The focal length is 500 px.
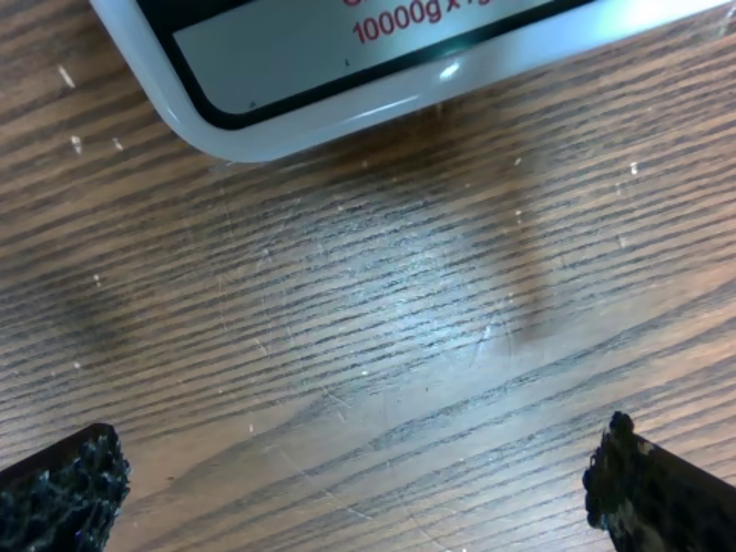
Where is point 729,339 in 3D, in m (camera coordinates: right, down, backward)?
(0.084, 0.015, -0.115)

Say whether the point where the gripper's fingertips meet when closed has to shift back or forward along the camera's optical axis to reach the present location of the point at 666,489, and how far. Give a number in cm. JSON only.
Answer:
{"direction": "back", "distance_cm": 1.8}

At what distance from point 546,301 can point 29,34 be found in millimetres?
104

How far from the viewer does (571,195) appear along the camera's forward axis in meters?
0.09

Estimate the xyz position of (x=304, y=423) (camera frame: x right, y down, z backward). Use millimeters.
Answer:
(-16, 36, -123)

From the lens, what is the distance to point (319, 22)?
0.06 metres

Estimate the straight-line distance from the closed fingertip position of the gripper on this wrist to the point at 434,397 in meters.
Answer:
0.03

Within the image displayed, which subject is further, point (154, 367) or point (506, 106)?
point (154, 367)

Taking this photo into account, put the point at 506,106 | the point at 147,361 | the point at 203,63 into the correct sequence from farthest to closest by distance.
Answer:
the point at 147,361 → the point at 506,106 → the point at 203,63

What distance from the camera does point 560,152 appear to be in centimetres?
8.9

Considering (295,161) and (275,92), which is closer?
(275,92)

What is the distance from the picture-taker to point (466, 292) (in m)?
0.10

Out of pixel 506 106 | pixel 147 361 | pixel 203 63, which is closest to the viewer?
pixel 203 63

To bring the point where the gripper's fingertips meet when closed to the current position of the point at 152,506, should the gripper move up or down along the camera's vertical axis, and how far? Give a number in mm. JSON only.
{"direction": "down", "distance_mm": 30}

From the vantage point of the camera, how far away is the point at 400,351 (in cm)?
11.2

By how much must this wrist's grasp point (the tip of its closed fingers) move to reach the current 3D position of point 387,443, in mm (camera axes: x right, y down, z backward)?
(6, 9, -33)

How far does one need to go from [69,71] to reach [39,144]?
0.01 metres

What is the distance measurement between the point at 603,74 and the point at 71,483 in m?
0.11

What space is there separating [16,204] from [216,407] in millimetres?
59

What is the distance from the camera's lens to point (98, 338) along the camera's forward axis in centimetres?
10.6

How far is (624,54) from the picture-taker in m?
0.08

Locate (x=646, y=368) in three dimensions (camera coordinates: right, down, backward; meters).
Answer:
(0.067, 0.022, -0.118)

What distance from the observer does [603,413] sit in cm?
12.6

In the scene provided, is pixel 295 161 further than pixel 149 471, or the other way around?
pixel 149 471

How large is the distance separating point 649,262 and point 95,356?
0.12 metres

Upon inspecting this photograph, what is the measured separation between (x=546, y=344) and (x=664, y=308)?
2.7cm

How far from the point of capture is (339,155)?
88 millimetres
